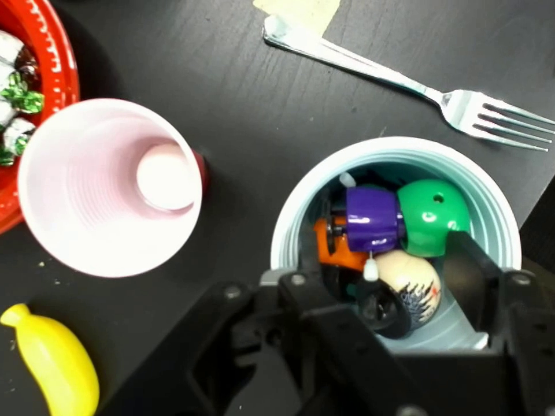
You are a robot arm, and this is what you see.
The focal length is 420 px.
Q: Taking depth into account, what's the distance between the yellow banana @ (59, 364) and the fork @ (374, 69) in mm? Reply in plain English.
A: Around 276 mm.
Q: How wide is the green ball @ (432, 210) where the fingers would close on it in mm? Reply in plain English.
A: I'd estimate 26 mm.
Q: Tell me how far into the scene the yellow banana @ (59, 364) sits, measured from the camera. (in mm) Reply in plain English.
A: 271 mm from the camera.
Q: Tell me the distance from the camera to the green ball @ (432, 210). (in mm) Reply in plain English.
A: The green ball @ (432, 210) sits about 171 mm away.
